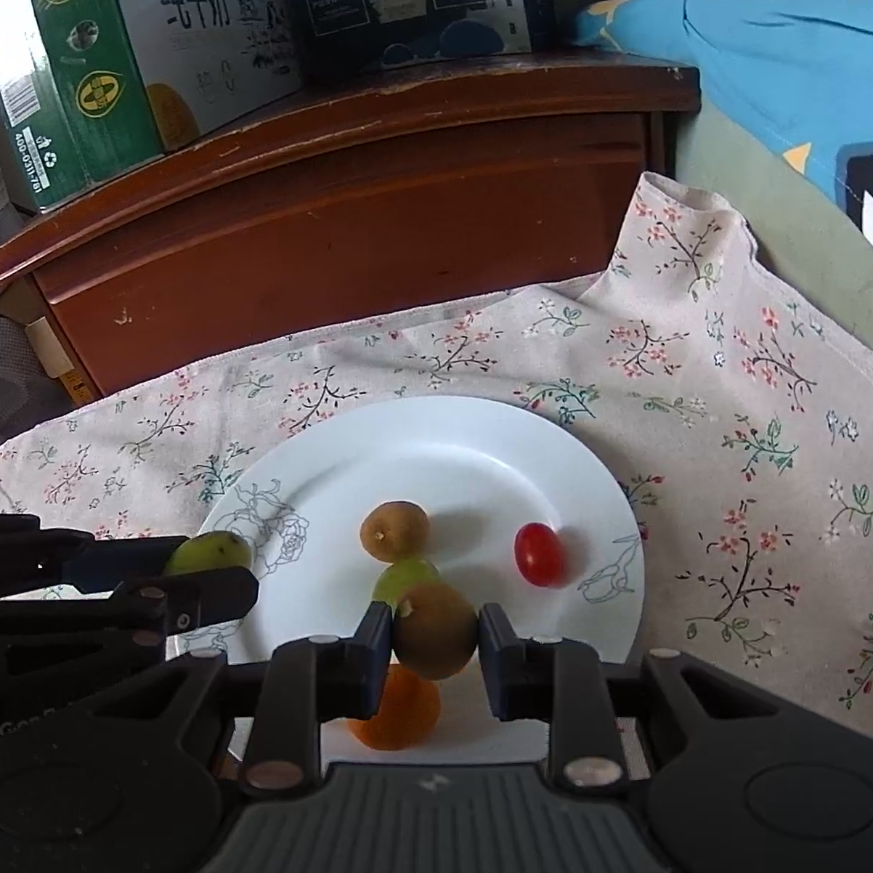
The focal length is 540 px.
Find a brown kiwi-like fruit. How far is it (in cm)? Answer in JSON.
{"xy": [394, 532], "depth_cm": 22.2}
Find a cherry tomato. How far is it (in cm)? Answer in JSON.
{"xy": [539, 552], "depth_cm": 20.9}
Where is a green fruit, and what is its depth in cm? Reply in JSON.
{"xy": [216, 549], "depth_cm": 18.0}
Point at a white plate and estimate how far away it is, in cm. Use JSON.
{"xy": [486, 467], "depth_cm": 26.2}
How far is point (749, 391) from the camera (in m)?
0.254
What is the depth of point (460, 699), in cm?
18.8
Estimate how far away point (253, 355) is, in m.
0.360
